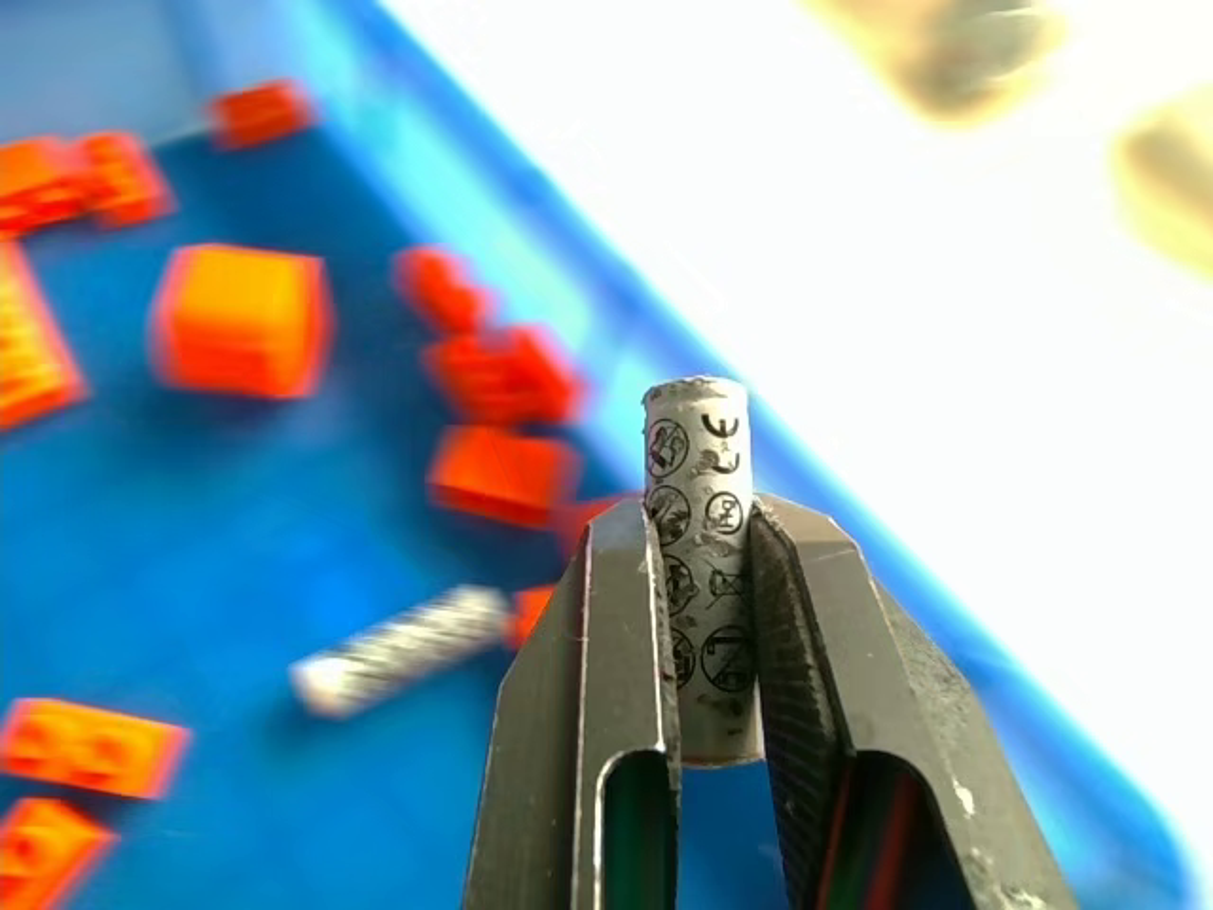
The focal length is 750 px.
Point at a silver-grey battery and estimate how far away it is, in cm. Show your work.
Location: (696, 418)
Edges: (695, 378), (707, 766)
Size in the image = √((707 − 695)² + (766 − 378)²) = 388 px
Real size ≈ 4.7 cm
Distance = focal length × real size ÷ size in the image = 750 × 4.7 ÷ 388 = 9.1 cm
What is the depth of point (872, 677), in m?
0.062
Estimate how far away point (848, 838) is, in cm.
6.1
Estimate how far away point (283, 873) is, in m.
0.155
